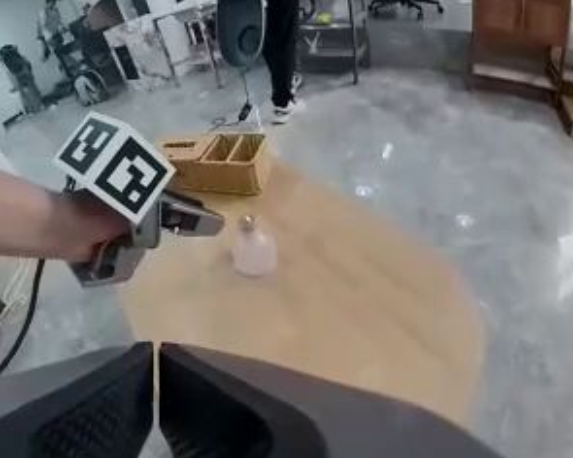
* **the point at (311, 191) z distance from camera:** 2.3 ft
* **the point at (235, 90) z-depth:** 8.0 ft
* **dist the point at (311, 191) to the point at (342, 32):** 6.8 ft
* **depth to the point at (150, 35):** 8.5 ft
